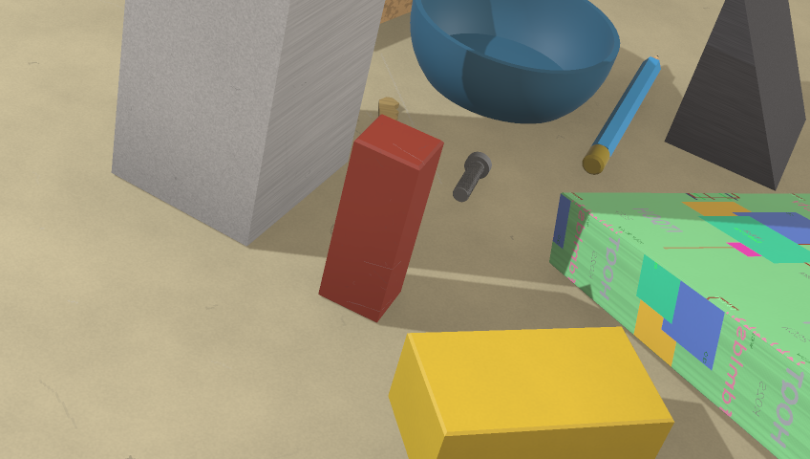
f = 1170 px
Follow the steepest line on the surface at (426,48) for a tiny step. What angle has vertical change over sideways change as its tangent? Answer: 81 deg
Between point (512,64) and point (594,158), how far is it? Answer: 5 cm
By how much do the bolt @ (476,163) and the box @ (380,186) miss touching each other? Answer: 5 cm
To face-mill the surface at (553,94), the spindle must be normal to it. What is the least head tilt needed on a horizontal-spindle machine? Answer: 8 deg
